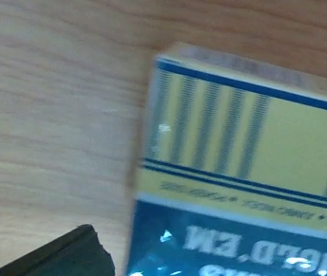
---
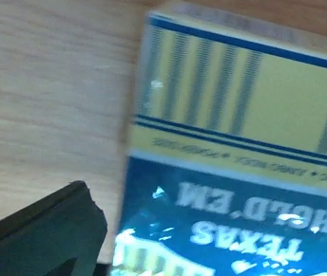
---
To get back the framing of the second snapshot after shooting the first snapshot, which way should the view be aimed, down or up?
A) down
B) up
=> A)
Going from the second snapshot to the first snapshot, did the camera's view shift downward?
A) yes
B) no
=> B)
